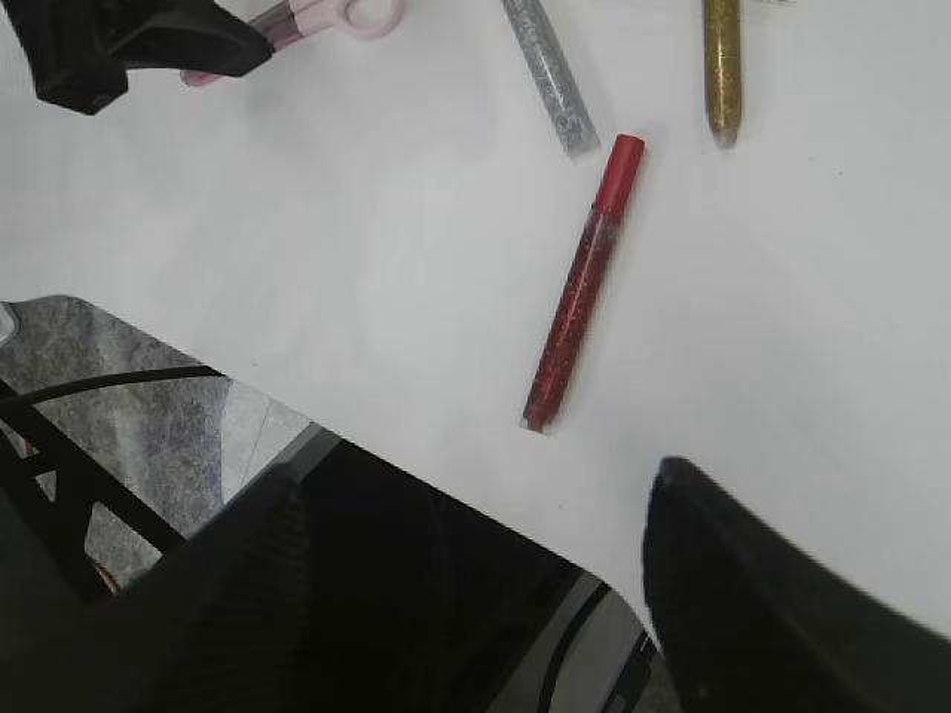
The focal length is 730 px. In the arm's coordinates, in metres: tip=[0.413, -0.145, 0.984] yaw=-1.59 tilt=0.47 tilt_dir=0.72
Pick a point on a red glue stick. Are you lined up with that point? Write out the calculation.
Red glue stick: pixel (581, 282)
Where the gripper would land: (614, 347)
Offset right in the image ≈ -0.013 m
Offset up in the image ≈ 0.029 m
Image right, in the arm's axes = (cos(yaw), sin(yaw)) = (cos(-1.59), sin(-1.59)) = (-0.019, -1.000)
Image up, in the arm's axes = (-sin(yaw), cos(yaw)) = (1.000, -0.019)
Move = offset right × image right + offset up × image up = -0.013 × (-0.019, -1.000) + 0.029 × (1.000, -0.019) = (0.029, 0.012) m
New position = tip + move = (0.413, -0.145) + (0.029, 0.012) = (0.442, -0.133) m
Length of the move = √(0.029² + 0.012²) = 0.031 m
Lined up (within 0.02 m)? 0.031 ≥ 0.02, so no
